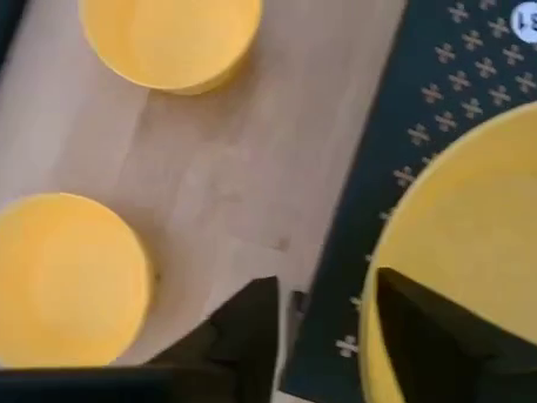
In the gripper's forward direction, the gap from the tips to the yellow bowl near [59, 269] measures 15.5 cm.
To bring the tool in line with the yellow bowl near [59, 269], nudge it left.
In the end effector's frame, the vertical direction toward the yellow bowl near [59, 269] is down.
